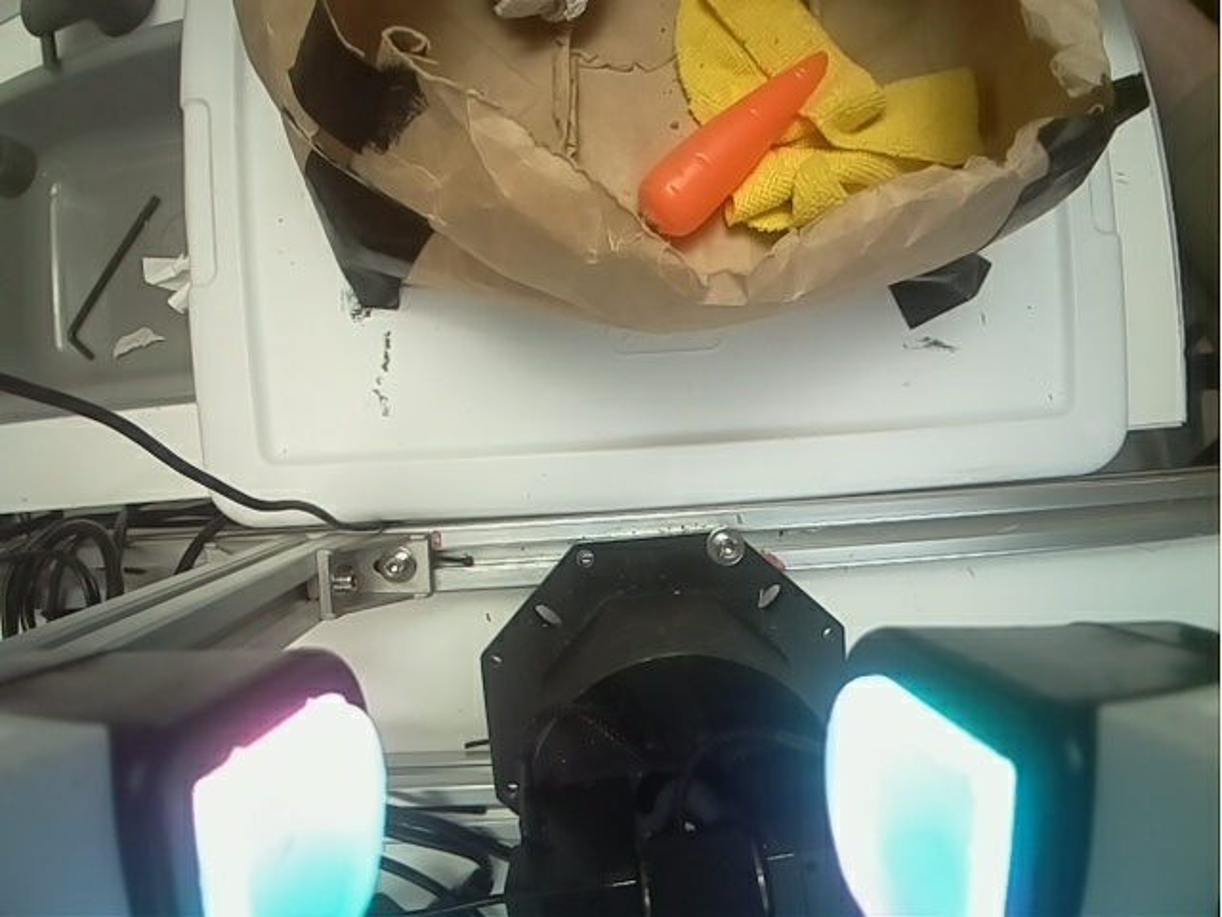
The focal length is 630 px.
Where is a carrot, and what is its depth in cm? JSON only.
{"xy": [684, 190], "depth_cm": 24.6}
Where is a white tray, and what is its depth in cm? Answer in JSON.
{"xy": [447, 405], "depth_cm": 27.8}
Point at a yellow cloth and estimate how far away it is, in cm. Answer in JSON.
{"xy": [863, 132], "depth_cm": 24.7}
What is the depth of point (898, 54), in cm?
26.0
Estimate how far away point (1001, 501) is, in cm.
26.4
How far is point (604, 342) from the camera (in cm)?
27.4
